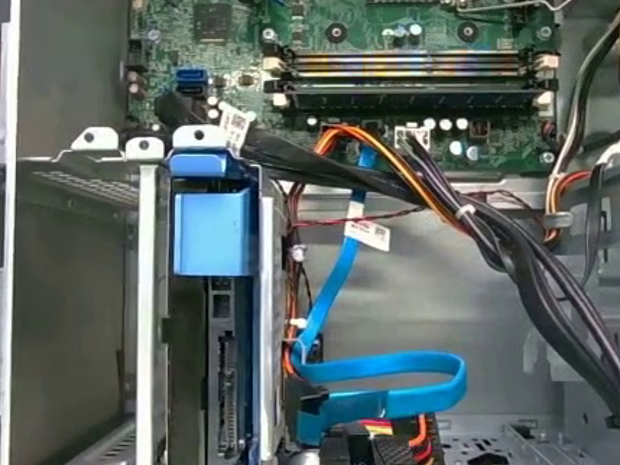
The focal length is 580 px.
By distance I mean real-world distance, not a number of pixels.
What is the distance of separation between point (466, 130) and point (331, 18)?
0.330ft

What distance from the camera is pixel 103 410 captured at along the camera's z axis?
291 millimetres

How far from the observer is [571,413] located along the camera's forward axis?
0.991 feet

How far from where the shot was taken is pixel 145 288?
0.19m

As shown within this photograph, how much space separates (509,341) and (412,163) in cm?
12.9

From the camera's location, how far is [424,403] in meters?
0.18

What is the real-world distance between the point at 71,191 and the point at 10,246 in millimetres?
86

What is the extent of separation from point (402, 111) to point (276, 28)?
88 mm

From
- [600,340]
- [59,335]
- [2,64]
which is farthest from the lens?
[59,335]

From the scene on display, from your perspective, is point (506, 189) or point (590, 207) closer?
point (590, 207)

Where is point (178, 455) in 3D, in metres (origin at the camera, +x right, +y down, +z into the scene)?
(-0.042, 0.072, 0.183)

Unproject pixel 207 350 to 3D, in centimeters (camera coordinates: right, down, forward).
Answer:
(-3.3, 3.8, 18.6)

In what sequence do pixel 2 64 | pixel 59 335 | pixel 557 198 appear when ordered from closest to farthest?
pixel 2 64 < pixel 59 335 < pixel 557 198

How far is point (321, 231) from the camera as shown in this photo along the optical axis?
332 mm

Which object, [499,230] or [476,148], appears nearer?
[499,230]

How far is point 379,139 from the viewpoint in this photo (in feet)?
0.92

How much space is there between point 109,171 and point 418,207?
147mm

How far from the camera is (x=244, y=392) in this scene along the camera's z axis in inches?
7.49

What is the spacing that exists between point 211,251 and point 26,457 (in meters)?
0.10

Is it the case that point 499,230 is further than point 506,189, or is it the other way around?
point 506,189

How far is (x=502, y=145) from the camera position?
1.054 feet

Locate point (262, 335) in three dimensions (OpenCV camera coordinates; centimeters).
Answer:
(-1.6, 3.5, 19.2)

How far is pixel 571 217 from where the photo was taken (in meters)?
0.28
